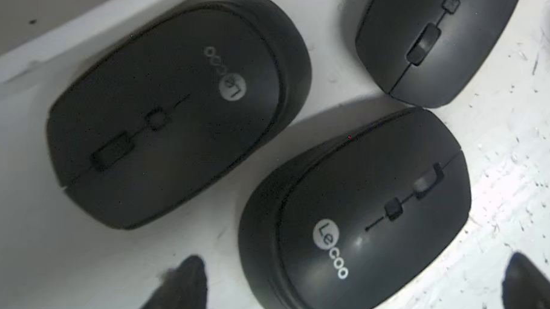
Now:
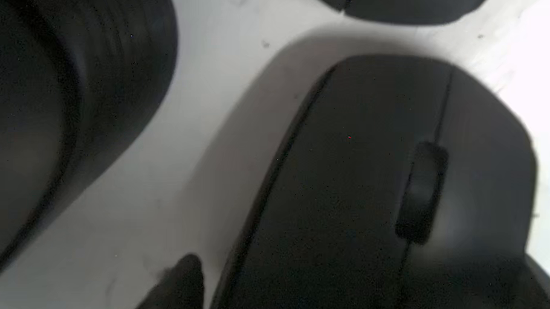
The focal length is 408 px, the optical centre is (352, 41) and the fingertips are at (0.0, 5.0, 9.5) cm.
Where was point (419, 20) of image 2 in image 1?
[422, 104]
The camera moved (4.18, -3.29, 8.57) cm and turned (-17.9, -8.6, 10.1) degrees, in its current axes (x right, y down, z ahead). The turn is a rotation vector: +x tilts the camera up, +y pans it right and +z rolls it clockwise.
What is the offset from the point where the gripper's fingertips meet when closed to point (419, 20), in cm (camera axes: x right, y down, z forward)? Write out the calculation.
In image 1: (422, 104)
Lens distortion: small
With the camera's turn undone = (422, 104) rotated by (17.9, 8.6, -10.1) degrees = (487, -44)
Shift in x = 487 - 419 = 68 px
Pixels from centre = 487 - 352 = 135 px
Depth = (focal length * move right - pixels from centre * move ahead) / shift = (408 * 4.18 - 135 * 8.57) / 68 = (1705.44 - 1156.95) / 68 = 548.49 / 68 = 8.1 cm
Right of the camera = (x - centre x) * depth / focal length = (419 - 352) * 8.1 / 408 = 1.3 cm
Down from the camera = (y - centre y) * depth / focal length = (20 - 41) * 8.1 / 408 = -0.4 cm
Offset = (right, down, depth) - fingertips = (1.3, -0.4, 8.1) - (0.0, 5.0, 9.5) = (1.3, -5.4, -1.4) cm
Between the fingers? no
